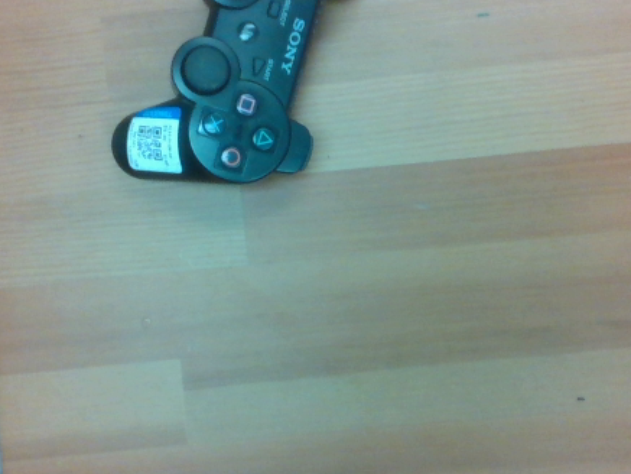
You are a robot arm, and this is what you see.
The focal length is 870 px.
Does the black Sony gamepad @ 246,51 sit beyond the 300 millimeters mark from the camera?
yes

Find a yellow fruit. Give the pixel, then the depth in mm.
not in this picture

